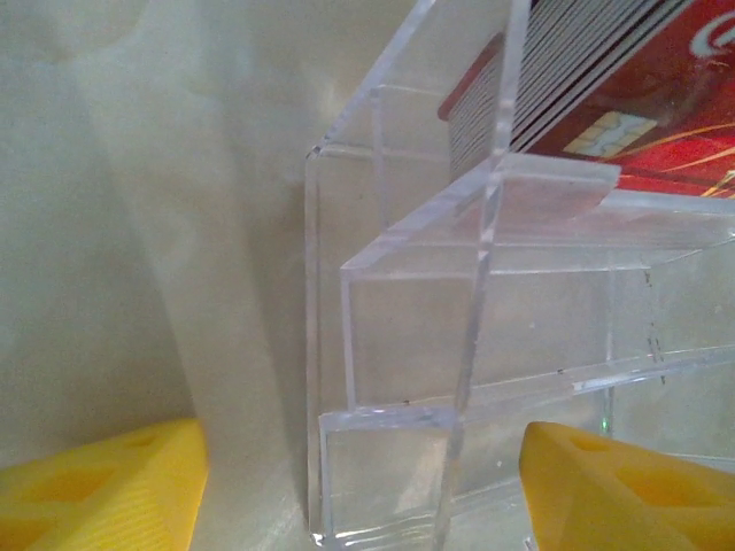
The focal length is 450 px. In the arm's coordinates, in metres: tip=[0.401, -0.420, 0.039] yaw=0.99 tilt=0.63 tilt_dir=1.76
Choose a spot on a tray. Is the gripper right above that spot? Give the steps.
Tray: at (402, 333)
Going straight down, the gripper lands at: (330, 419)
Error right in the picture ~ 0.019 m
Error up in the picture ~ 0.020 m
Picture right, in the arm's axes = (cos(yaw), sin(yaw)) = (cos(0.99), sin(0.99)) = (0.549, 0.836)
Picture up, in the arm's axes = (-sin(yaw), cos(yaw)) = (-0.836, 0.549)
Move = error right * picture right + error up * picture up = 0.019 * (0.549, 0.836) + 0.020 * (-0.836, 0.549) = (-0.006, 0.027) m
New position = tip + move = (0.401, -0.420) + (-0.006, 0.027) = (0.395, -0.393) m
Length of the move = sqrt((-0.006)**2 + 0.027**2) = 0.028 m
Lined up (within 0.02 m)? 0.028 >= 0.02, so no
